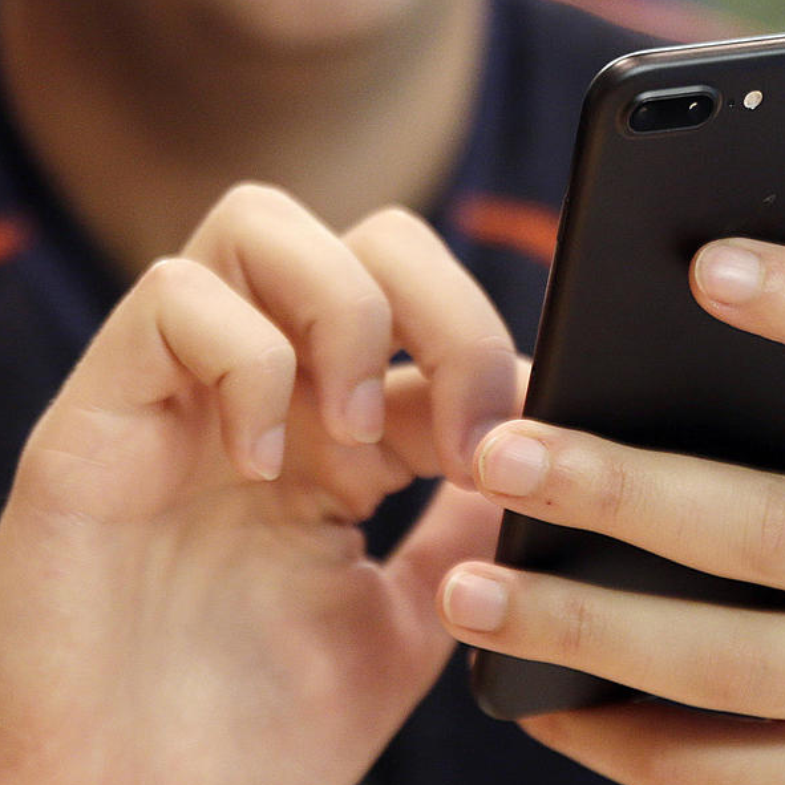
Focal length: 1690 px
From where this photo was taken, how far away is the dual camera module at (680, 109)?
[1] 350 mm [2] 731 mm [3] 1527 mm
1
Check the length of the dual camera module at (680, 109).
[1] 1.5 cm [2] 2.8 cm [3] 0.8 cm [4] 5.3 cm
2
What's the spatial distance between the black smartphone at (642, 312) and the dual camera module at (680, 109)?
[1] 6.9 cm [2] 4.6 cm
2
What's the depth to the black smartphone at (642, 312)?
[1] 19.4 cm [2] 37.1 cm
2
